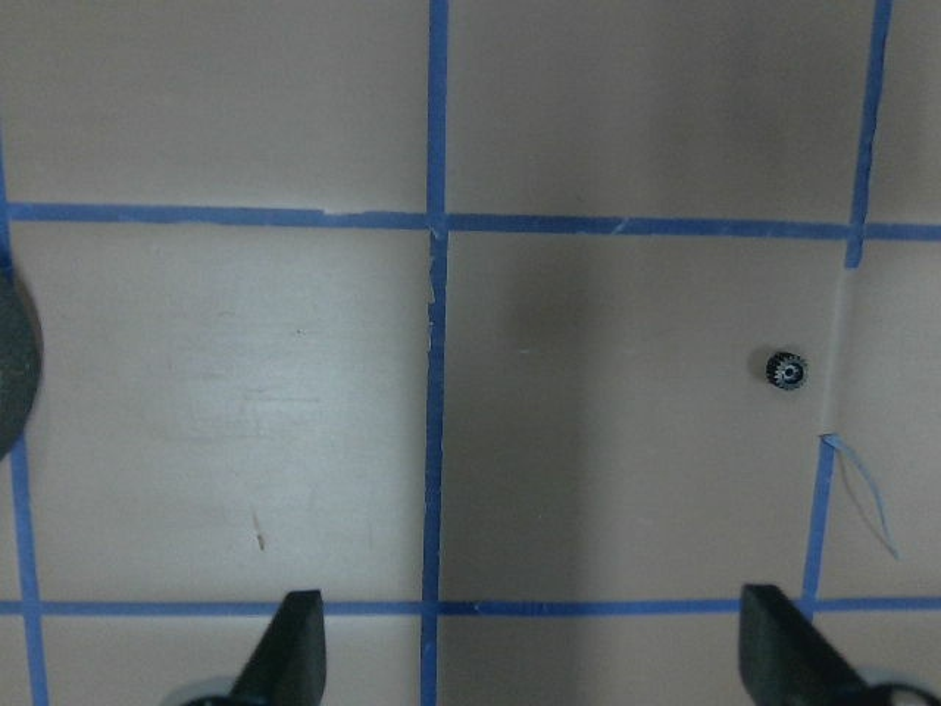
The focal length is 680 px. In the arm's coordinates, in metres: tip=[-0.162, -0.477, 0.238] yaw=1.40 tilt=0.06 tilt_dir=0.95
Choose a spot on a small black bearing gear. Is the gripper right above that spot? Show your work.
Small black bearing gear: at (785, 371)
Where the gripper would land: (476, 396)
Error right in the image ≈ 0.184 m
Error up in the image ≈ 0.011 m
Image right, in the arm's axes = (cos(yaw), sin(yaw)) = (cos(1.40), sin(1.40)) = (0.170, 0.985)
Image up, in the arm's axes = (-sin(yaw), cos(yaw)) = (-0.985, 0.170)
Move = error right × image right + error up × image up = 0.184 × (0.170, 0.985) + 0.011 × (-0.985, 0.170) = (0.020, 0.183) m
Goal = tip + move = (-0.162, -0.477) + (0.020, 0.183) = (-0.142, -0.294) m
Distance to move = √(0.020² + 0.183²) = 0.184 m
Lined up (within 0.02 m)? 0.184 ≥ 0.02, so no
